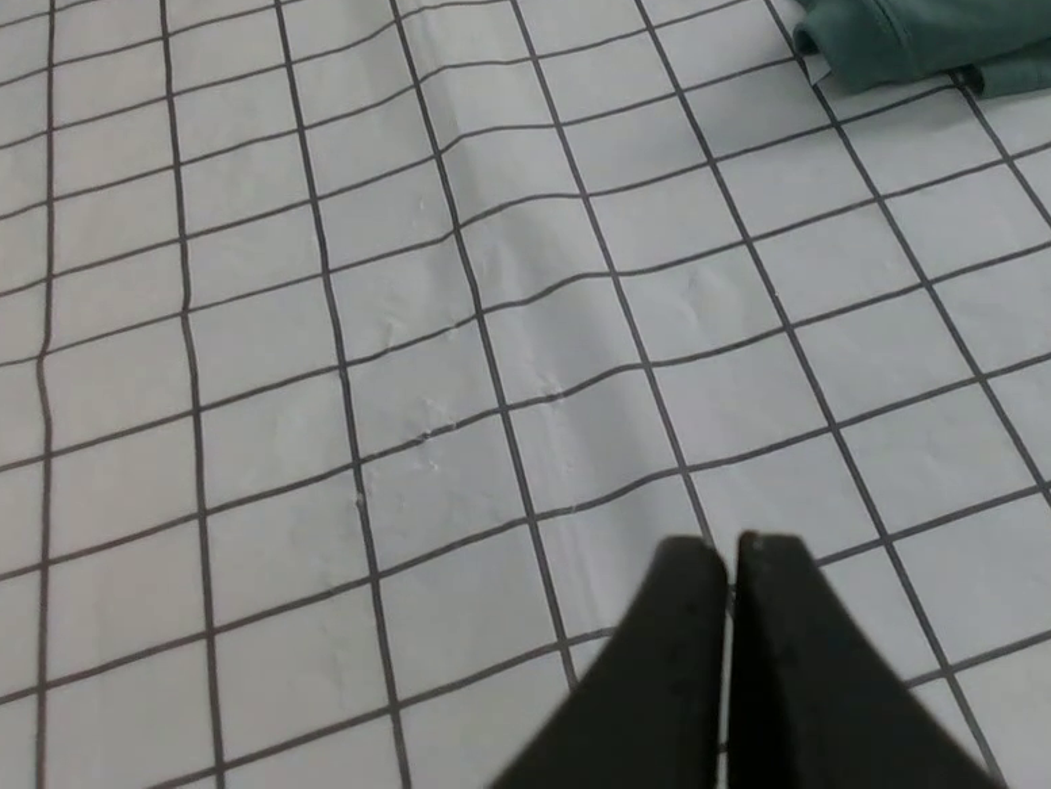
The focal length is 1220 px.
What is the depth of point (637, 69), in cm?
46.8
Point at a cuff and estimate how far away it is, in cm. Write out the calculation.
Location: (850, 29)
Edge pixels: (813, 3), (905, 79)
Size in pixels = sqrt((905 - 813)^2 + (79 - 3)^2) = 119 px
Actual size: about 4.2 cm
Depth = focal length * actual size / size in pixels = 1220 * 4.2 / 119 = 43.1 cm
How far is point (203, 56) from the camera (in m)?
0.50
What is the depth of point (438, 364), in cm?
39.2
